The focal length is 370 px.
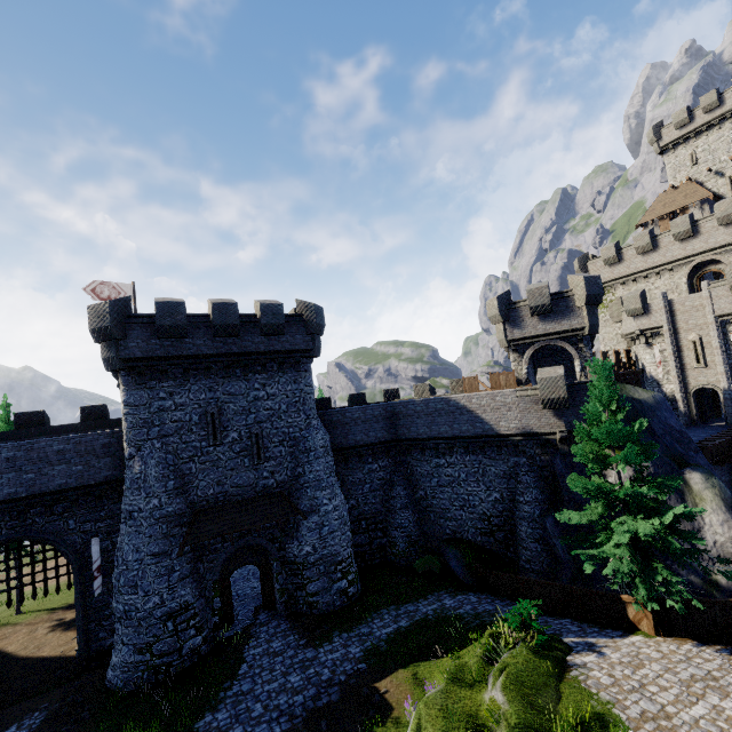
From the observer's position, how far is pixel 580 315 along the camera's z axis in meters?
23.4

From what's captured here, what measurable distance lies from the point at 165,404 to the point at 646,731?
67.6 ft

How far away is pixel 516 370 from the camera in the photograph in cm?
2581

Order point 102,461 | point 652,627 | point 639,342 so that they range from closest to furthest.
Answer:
point 652,627, point 102,461, point 639,342

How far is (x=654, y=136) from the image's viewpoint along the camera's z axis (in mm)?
43219

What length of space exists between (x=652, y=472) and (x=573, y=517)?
653cm

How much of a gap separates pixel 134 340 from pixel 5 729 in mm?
16153

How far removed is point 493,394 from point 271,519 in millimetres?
14468

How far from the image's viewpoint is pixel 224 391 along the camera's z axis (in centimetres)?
1986

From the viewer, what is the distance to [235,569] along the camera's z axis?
65.0ft

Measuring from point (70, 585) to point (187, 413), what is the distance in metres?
12.4

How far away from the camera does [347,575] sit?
20.8 meters

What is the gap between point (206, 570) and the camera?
1839 cm

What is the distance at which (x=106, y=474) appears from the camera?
63.0 ft

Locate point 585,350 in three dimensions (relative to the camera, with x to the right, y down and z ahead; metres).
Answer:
(14.18, -1.00, 23.70)

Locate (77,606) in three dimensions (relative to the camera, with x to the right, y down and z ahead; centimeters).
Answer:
(-1435, 1196, 1819)

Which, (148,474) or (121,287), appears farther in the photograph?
(121,287)

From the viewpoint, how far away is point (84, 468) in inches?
739

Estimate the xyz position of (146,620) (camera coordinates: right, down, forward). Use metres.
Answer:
(-9.64, 11.20, 16.11)

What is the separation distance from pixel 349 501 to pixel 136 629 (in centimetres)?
1268

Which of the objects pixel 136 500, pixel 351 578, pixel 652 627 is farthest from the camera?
pixel 351 578

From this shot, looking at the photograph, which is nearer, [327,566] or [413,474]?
[327,566]
